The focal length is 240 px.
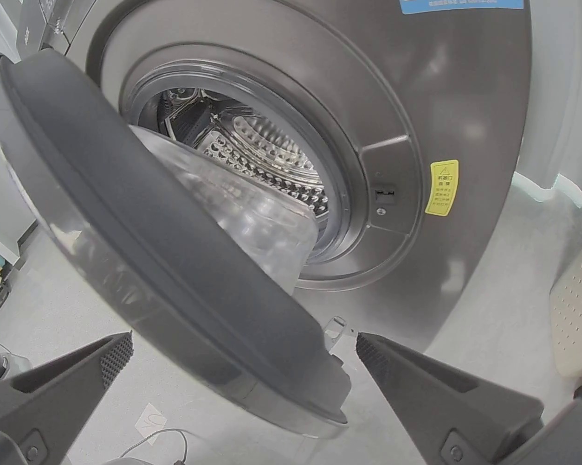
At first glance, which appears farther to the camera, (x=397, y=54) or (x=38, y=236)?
(x=38, y=236)

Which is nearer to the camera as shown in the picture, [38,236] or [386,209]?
[386,209]

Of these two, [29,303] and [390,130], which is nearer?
[390,130]

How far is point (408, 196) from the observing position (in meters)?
0.19

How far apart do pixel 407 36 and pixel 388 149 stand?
7.9cm

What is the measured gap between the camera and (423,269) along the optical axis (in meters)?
0.25

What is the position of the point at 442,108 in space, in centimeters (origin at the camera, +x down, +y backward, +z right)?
(-7.0, -12.5, 9.3)

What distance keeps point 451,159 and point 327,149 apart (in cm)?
9.1

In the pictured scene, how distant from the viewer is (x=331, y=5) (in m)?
0.10

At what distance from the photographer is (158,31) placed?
137 mm

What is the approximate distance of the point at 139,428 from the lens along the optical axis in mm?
506

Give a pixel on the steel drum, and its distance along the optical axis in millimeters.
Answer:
(256, 146), 595 millimeters

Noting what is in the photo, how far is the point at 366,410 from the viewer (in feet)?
1.49

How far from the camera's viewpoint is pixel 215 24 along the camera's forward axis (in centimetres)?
12.6

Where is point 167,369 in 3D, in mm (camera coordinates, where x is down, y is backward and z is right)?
(435, -626, -358)

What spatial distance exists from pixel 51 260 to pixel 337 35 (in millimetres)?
2291

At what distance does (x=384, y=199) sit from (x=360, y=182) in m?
0.03

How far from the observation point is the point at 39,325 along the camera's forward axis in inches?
35.45
